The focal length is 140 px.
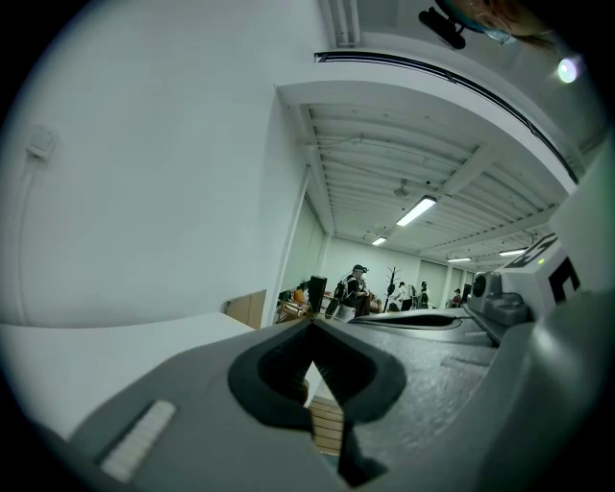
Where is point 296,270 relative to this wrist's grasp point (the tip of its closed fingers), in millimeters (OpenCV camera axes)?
(-237, 374, 2687)

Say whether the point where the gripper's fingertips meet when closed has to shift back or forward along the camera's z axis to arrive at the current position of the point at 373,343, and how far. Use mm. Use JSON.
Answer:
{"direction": "back", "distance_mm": 49}

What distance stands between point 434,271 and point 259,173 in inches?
205.11

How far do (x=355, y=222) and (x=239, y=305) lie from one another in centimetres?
333.6

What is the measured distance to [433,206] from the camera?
1.924 m

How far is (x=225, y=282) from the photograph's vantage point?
2.815ft

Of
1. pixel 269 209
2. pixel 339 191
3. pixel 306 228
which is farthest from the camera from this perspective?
pixel 306 228

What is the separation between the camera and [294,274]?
2.755 meters

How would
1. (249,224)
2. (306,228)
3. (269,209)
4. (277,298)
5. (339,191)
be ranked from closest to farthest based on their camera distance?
(249,224)
(269,209)
(277,298)
(339,191)
(306,228)

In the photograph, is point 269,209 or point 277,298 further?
point 277,298

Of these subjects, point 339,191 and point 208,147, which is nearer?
point 208,147

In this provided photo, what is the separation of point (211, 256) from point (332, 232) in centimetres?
370.2

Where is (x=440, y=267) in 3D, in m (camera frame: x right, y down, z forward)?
(4.163, 0.598, 3.616)

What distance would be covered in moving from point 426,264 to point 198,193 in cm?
525.5

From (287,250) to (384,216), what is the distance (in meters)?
2.329

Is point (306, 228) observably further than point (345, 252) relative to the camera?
No

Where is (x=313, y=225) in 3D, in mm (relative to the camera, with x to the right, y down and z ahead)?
(126, -533, 3281)

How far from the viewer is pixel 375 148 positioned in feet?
4.479

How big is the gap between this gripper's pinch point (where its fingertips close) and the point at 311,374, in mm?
455

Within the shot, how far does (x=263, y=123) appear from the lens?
798 mm

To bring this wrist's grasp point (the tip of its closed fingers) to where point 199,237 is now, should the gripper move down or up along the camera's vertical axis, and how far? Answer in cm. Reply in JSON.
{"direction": "up", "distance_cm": 10.8}

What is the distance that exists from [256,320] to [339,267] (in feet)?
10.011

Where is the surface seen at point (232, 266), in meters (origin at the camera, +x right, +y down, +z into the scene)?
(-0.507, 0.120, 0.899)

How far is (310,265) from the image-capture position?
3.764 m

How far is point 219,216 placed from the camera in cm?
72.0

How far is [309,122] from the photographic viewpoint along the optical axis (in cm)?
119.5

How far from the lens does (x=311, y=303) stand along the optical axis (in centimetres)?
317.7
